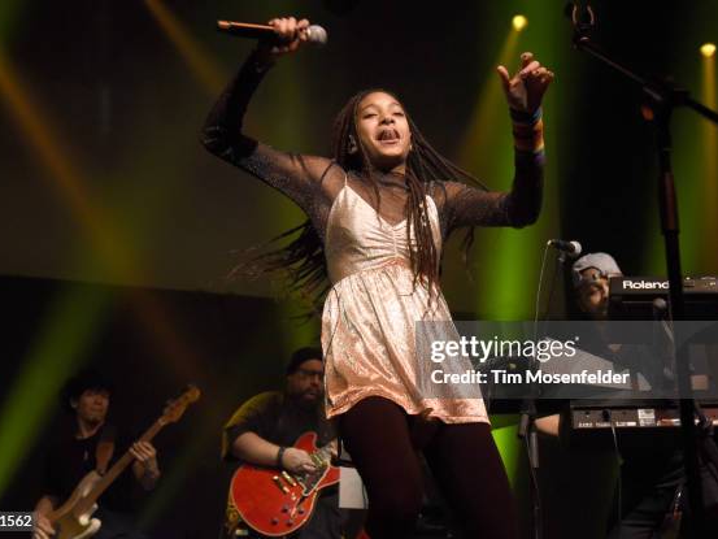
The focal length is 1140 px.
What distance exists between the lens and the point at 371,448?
2620mm

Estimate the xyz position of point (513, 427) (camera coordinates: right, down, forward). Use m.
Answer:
(0.78, 0.80, 5.79)

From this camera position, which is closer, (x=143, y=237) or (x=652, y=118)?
(x=652, y=118)

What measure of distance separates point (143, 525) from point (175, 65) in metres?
2.67

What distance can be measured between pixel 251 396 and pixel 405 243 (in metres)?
3.93

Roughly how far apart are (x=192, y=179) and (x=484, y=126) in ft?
5.76

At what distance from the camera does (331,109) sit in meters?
6.74

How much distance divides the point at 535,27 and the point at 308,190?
396 cm

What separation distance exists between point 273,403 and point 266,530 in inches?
27.5

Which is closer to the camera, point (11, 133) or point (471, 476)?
point (471, 476)

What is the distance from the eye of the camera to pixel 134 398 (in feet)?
22.0

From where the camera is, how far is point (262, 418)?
5.97 m

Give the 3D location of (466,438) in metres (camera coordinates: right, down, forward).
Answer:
(0.26, 0.40, 2.72)

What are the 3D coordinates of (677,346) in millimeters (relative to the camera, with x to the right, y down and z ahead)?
(755, 182, 2723)

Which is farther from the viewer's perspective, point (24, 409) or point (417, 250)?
point (24, 409)

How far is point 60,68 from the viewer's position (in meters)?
6.41

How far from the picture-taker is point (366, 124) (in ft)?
10.4

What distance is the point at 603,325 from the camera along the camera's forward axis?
4.27 metres

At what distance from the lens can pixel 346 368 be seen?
111 inches

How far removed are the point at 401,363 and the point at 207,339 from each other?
4115 mm

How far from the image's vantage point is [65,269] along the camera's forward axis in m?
6.48
